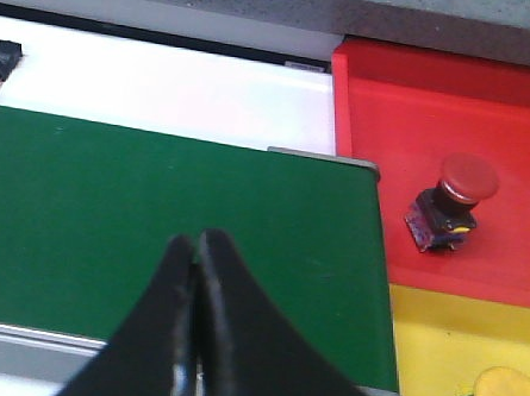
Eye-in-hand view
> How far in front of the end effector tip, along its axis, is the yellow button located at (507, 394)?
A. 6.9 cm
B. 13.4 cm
B
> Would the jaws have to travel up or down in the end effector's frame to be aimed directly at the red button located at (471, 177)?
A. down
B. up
A
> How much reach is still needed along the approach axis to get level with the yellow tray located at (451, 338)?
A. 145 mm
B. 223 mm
B
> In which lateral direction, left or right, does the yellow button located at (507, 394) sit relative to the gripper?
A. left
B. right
B
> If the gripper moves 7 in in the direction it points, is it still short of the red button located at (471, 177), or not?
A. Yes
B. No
A
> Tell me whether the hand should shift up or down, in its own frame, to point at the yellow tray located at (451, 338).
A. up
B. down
B
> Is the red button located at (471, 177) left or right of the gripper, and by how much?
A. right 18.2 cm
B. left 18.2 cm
A
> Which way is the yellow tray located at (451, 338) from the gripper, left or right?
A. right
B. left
A
